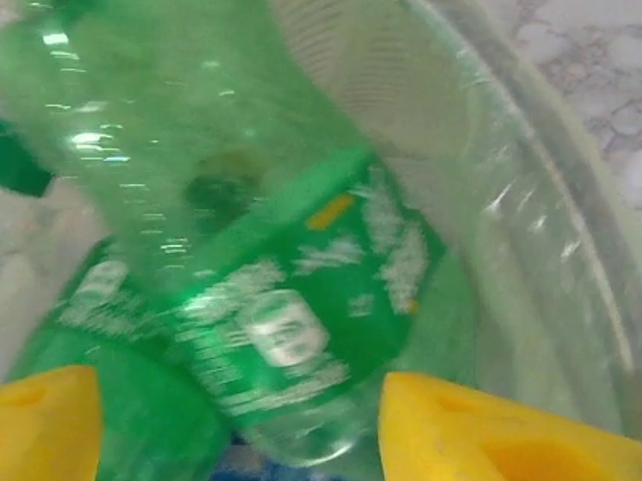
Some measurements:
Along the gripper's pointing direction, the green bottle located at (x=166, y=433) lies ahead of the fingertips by 3.1 cm.
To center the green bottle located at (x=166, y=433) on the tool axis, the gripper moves 1.7 cm to the left and 4.2 cm down.
